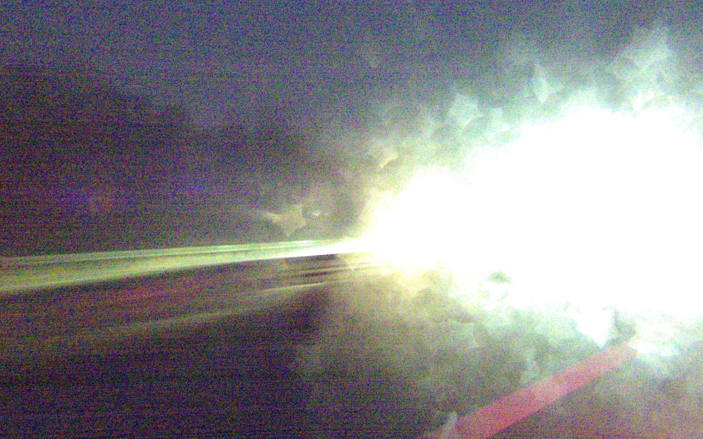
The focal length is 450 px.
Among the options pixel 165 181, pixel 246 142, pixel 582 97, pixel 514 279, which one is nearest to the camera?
pixel 582 97

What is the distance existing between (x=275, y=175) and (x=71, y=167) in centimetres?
1476

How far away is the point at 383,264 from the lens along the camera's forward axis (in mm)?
7145

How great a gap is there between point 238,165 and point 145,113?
7014 mm

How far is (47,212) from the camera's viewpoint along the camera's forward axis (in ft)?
83.6

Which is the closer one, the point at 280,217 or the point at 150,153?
the point at 150,153

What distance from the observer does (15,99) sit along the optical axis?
86.0 feet

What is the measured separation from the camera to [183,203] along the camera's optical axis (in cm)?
2853

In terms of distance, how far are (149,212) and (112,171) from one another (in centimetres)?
295

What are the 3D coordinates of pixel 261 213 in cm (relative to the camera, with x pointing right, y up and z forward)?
(-708, 51, 3574)

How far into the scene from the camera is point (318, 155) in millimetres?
38214

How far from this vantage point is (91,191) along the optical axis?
23764mm

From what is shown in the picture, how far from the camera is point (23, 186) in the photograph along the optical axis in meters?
21.7

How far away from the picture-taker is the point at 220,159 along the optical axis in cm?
3140

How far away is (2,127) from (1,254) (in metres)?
5.46

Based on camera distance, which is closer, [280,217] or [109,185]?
[109,185]

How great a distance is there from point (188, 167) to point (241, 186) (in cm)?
423

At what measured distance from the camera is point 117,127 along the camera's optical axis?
81.7 feet

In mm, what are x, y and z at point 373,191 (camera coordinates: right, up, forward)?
(2235, 2797, 45586)

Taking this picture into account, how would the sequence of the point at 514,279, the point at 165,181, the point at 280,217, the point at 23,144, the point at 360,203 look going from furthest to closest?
the point at 360,203 > the point at 280,217 > the point at 165,181 > the point at 23,144 > the point at 514,279

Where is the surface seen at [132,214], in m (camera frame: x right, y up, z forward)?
(-12.22, 0.31, 25.81)

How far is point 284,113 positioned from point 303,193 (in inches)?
259

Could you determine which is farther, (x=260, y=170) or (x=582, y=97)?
(x=260, y=170)
